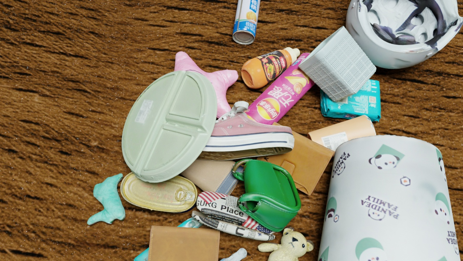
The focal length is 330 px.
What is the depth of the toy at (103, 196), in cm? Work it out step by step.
Edge pixels: (109, 176), (109, 223)
Actual size ≈ 9.2 cm
Size in pixels = 223 - 176 = 47 px
Distance from the camera = focal length · actual size / size in pixels = 330 · 9.2 / 47 = 64.6 cm
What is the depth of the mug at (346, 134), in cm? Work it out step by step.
Edge pixels: (311, 140), (371, 121)
Actual size ≈ 13.0 cm
Size in pixels = √((371 - 311)² + (140 - 121)²) = 63 px
Distance from the camera = focal length · actual size / size in pixels = 330 · 13.0 / 63 = 68.1 cm
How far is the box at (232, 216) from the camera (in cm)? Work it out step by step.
Edge pixels: (192, 212), (274, 239)
Actual size ≈ 16.1 cm
Size in pixels = √((274 - 192)² + (239 - 212)²) = 86 px
Distance from the camera = focal length · actual size / size in pixels = 330 · 16.1 / 86 = 61.8 cm
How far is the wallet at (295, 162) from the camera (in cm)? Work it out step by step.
Edge pixels: (257, 157), (314, 189)
Actual size ≈ 13.1 cm
Size in pixels = √((314 - 257)² + (189 - 157)²) = 65 px
Distance from the camera = focal length · actual size / size in pixels = 330 · 13.1 / 65 = 66.5 cm
